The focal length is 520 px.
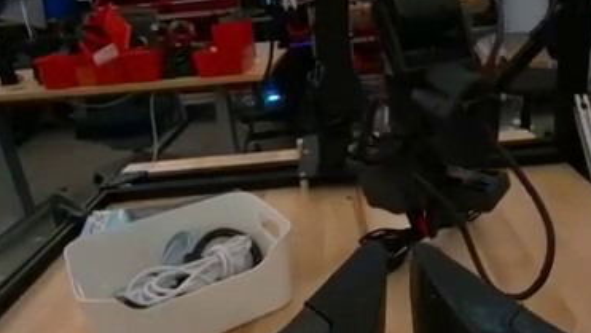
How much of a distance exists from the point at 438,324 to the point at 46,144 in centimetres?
428.0

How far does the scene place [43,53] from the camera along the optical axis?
265.9cm

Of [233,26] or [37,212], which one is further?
[37,212]

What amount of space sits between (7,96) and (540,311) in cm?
237.8

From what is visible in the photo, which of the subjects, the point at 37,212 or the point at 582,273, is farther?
the point at 37,212

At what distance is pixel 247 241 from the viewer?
55.5cm

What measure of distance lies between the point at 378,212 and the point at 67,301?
0.382 metres

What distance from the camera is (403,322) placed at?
46.8cm

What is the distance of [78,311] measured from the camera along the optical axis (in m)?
0.560

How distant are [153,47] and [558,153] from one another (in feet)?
6.042

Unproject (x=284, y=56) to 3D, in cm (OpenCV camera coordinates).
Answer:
(-4.5, -52.3, 250.3)

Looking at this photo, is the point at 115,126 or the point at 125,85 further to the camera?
the point at 115,126

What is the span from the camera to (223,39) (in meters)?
2.134

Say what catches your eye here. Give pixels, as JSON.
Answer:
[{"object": "white cable", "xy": [185, 273]}]

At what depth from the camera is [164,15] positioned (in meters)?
3.665

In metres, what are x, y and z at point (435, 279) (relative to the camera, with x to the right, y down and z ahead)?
(0.023, 0.019, 0.083)

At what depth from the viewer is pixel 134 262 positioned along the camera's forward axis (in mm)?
567

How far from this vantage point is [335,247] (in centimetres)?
61.5
